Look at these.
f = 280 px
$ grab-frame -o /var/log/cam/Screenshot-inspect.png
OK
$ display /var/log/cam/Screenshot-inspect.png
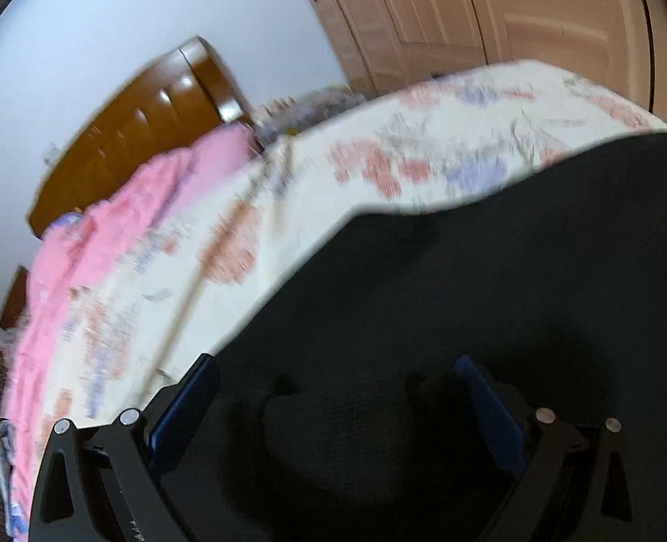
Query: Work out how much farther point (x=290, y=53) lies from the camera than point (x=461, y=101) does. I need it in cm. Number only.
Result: 95.6
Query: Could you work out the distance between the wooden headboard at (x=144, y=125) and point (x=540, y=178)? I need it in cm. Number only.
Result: 167.0
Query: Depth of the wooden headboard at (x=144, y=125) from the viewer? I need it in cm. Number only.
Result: 113.2
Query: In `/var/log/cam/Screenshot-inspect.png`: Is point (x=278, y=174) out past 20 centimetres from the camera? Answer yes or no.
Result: yes
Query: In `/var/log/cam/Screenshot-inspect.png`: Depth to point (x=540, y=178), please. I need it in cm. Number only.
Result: 13.9
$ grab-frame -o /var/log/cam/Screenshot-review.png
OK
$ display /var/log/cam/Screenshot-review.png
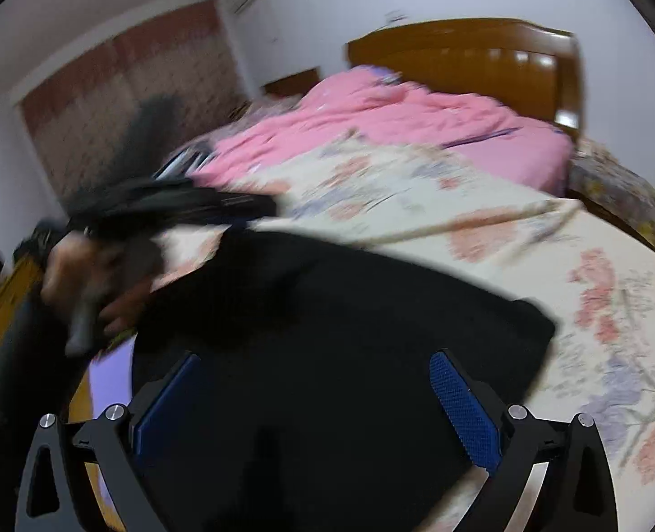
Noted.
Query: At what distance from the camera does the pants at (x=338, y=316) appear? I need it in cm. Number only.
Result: 17.9
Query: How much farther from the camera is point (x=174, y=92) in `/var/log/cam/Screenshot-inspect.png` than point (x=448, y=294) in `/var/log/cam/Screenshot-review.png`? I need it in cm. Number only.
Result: 91.5
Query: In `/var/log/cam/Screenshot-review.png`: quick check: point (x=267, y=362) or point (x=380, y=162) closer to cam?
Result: point (x=267, y=362)
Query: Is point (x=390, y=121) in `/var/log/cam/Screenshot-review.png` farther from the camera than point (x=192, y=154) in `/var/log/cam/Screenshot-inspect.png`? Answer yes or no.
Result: no
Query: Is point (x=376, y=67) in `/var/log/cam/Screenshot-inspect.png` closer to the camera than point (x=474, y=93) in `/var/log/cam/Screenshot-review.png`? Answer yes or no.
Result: yes
